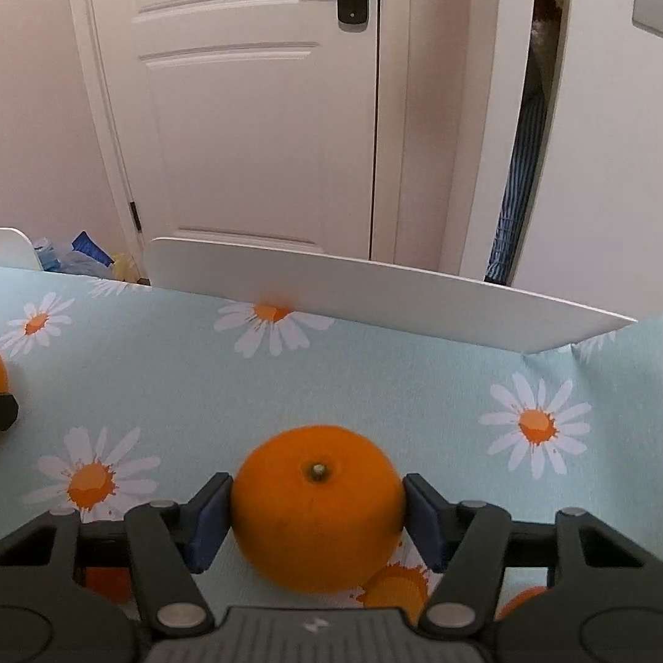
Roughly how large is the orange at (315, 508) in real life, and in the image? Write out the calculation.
Physical size ≈ 4.9 cm
Edges: (231, 511), (404, 506)
Size in the image = √((404 - 231)² + (511 - 506)²) = 173 px
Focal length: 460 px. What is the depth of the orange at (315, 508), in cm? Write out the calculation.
Distance from the camera = focal length · physical size / size in the image = 460 · 4.9 / 173 = 13.0 cm
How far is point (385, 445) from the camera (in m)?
0.189
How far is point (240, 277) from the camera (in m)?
0.238
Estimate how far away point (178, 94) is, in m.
0.993
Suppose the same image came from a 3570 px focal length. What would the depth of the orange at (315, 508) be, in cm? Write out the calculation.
Distance from the camera = focal length · physical size / size in the image = 3570 · 4.9 / 173 = 101.1 cm
